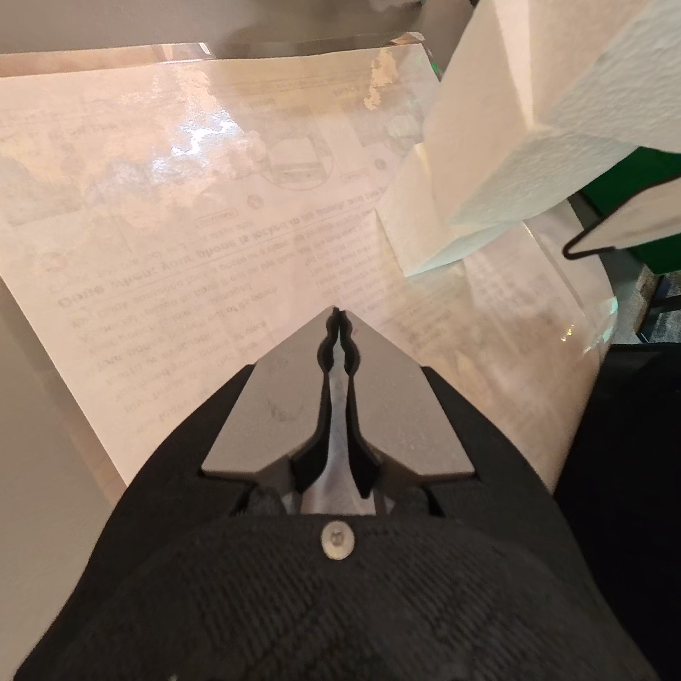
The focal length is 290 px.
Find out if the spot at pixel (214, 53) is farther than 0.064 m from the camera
yes

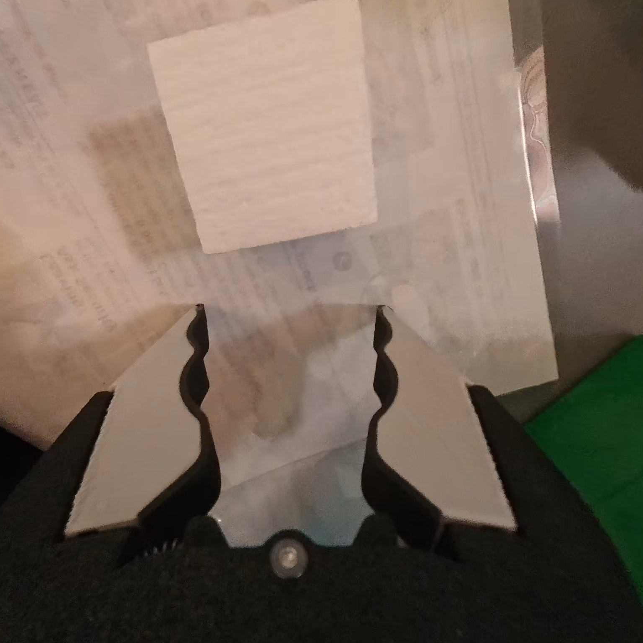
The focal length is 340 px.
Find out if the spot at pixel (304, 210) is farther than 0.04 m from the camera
yes

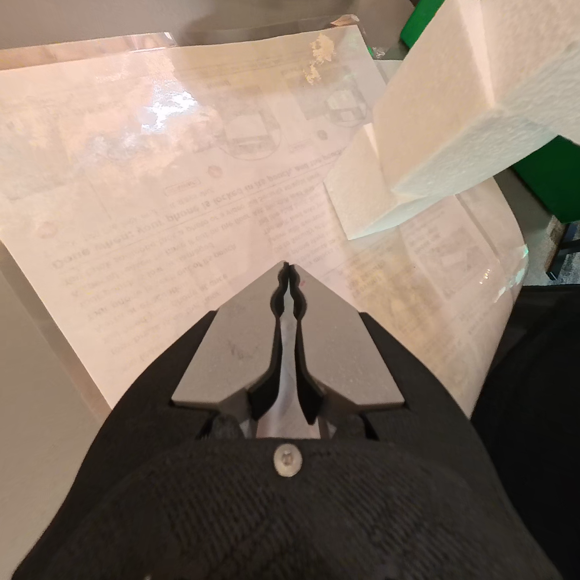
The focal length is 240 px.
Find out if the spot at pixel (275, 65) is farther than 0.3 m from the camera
no

